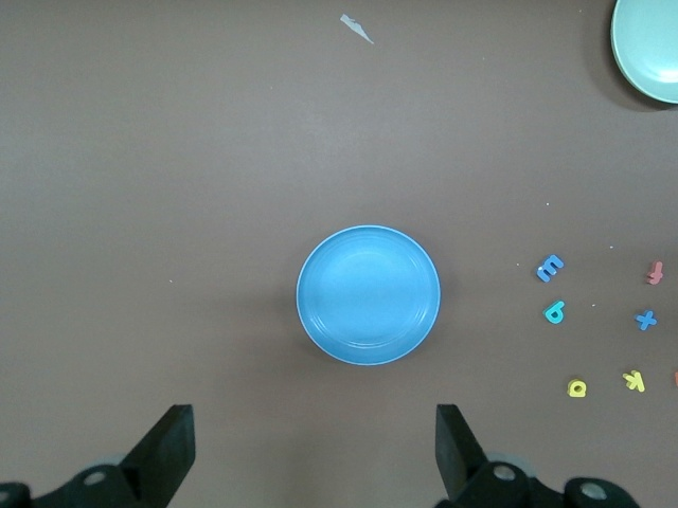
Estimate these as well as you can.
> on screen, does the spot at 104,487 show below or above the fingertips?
below
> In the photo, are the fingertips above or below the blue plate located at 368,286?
below
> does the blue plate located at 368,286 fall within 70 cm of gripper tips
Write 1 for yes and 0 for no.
1
